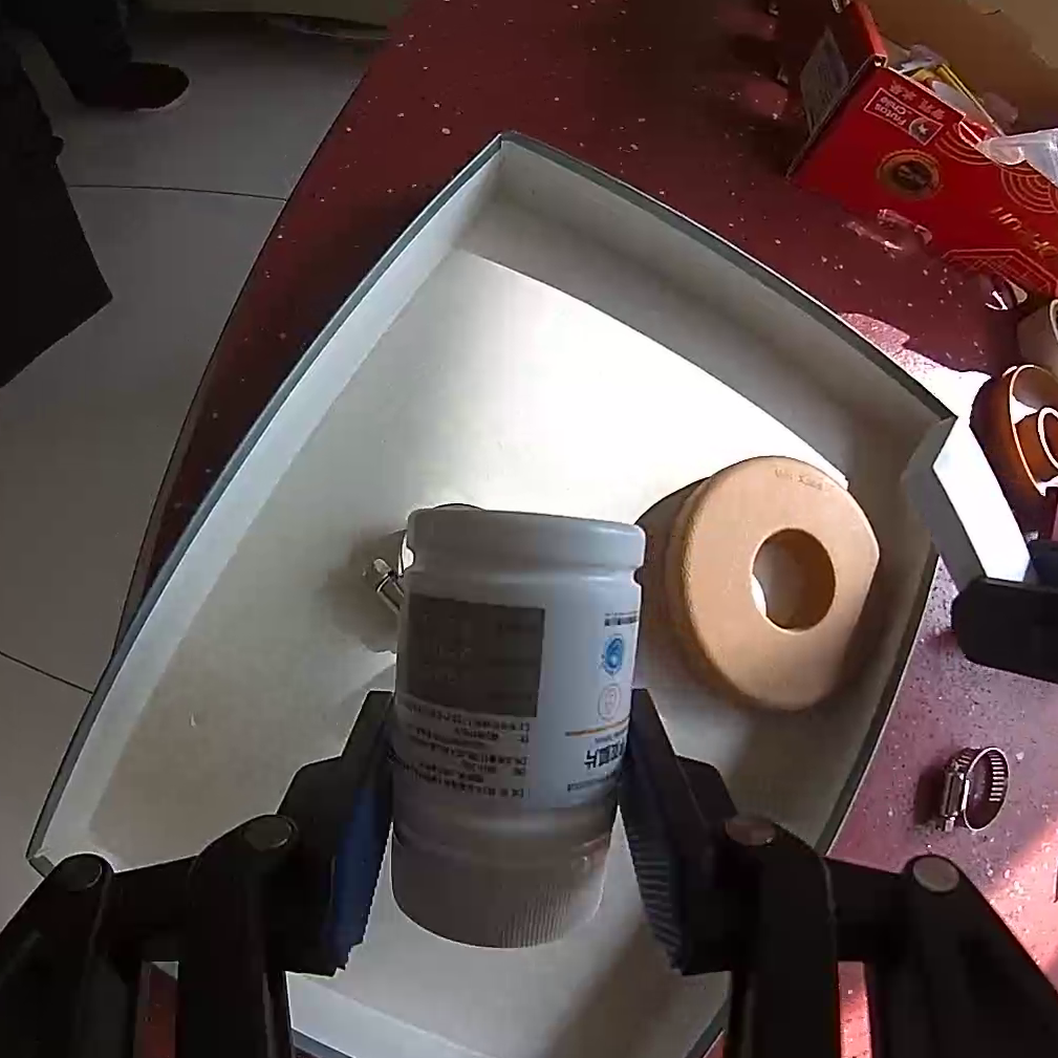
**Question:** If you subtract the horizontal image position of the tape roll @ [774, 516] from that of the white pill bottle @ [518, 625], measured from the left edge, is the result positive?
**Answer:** No.

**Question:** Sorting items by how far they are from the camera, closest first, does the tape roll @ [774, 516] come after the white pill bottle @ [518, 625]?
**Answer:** Yes.

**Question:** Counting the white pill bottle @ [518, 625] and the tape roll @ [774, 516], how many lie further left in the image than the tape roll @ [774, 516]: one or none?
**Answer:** One.

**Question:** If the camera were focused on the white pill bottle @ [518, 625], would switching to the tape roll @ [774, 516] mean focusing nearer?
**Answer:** No.

